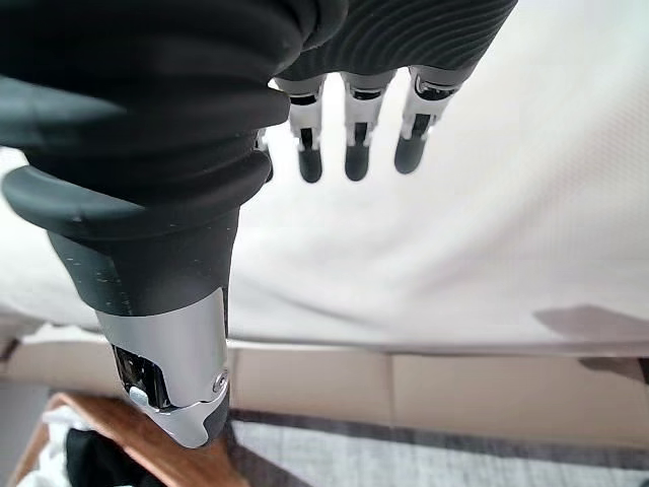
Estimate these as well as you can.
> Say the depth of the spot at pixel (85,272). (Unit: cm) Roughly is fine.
I'd say 6cm.
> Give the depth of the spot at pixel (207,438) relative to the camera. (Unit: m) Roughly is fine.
Depth: 0.09m.
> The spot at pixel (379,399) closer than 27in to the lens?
yep
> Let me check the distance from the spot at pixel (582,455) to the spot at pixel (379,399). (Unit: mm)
339mm
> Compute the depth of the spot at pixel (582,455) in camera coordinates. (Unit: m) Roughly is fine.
I'd say 0.48m.
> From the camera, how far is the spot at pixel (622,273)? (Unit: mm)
About 270mm from the camera.
